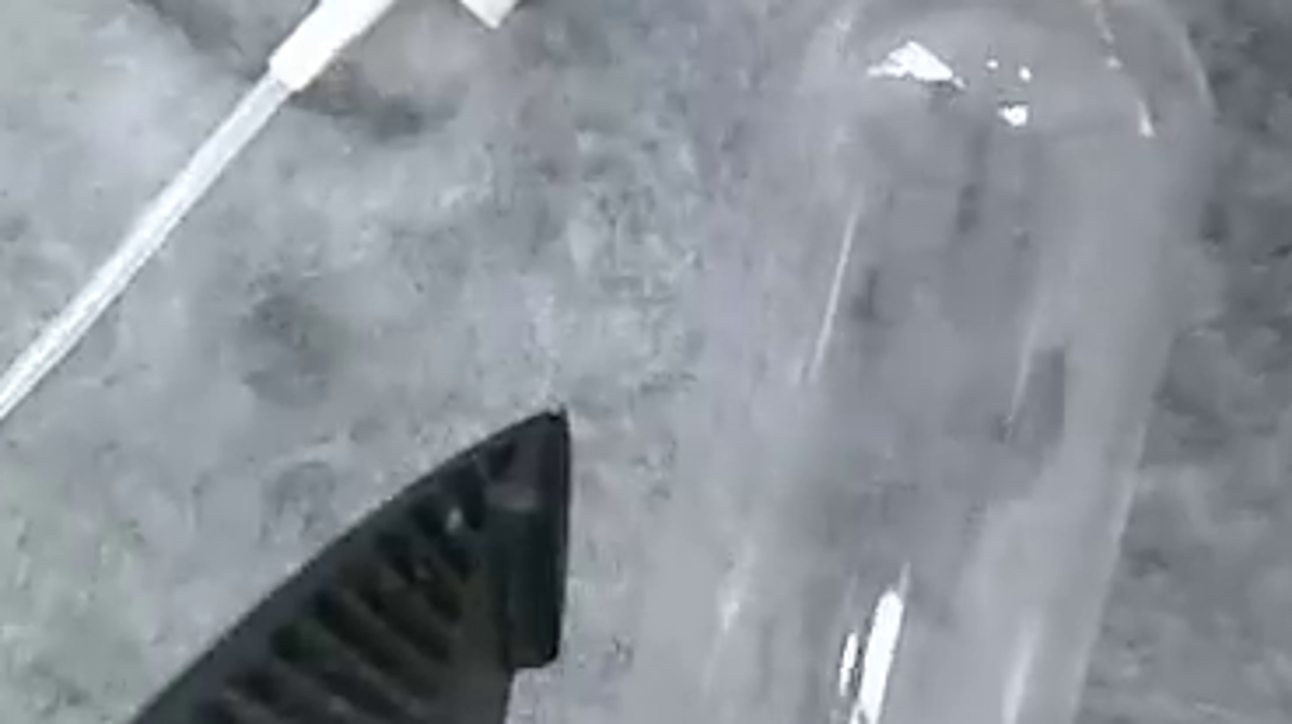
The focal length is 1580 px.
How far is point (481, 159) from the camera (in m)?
0.17
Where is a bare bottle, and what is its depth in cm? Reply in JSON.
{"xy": [975, 225], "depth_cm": 17.1}
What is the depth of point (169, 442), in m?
0.17
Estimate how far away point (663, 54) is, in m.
0.17
